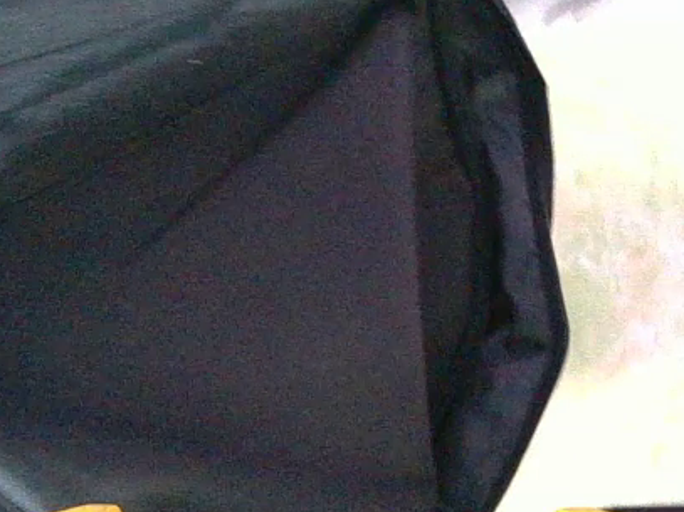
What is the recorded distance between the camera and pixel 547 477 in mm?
349

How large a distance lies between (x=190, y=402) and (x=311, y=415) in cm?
4.0

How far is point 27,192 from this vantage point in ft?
0.659

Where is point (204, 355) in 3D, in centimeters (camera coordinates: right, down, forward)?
(-4.5, 3.2, 21.3)

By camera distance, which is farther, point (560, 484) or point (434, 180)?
point (560, 484)

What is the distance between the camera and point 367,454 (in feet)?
0.711

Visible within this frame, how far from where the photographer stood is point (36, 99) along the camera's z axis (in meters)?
0.193

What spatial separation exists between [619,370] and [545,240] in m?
0.152

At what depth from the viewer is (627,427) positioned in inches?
15.26

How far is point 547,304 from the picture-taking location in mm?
273

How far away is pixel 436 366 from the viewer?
0.904 feet

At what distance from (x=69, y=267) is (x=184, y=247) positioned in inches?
1.48

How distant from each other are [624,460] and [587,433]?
3.2 centimetres

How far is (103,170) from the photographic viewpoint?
0.213m

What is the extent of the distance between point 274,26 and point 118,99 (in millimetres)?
66

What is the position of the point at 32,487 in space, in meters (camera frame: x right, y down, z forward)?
(-0.080, 0.060, 0.166)

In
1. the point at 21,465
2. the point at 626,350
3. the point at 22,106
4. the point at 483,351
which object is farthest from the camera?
the point at 626,350

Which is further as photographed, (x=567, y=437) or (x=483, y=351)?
(x=567, y=437)

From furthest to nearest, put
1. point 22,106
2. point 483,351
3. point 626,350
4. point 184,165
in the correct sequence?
point 626,350 > point 483,351 > point 184,165 > point 22,106

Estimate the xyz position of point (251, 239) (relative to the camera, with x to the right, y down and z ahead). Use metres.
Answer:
(-0.033, -0.006, 0.237)

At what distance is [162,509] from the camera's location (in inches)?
6.81

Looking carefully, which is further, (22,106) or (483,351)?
(483,351)

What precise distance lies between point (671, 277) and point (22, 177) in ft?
1.320
